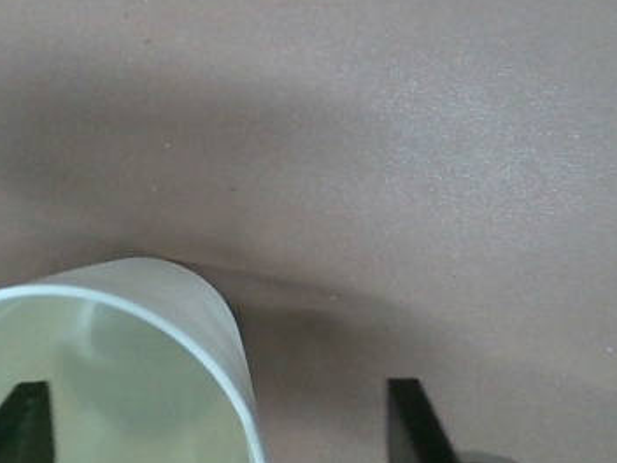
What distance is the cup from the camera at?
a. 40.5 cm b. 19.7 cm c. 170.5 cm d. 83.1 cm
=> b
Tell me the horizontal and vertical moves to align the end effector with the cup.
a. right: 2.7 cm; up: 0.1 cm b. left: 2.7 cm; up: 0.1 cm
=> b
